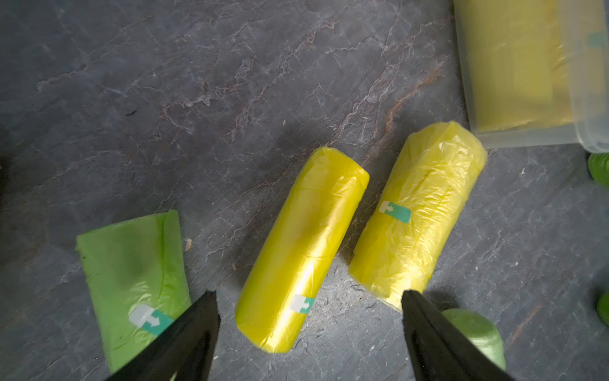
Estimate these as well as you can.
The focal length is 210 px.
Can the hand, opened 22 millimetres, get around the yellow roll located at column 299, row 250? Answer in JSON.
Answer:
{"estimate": false}
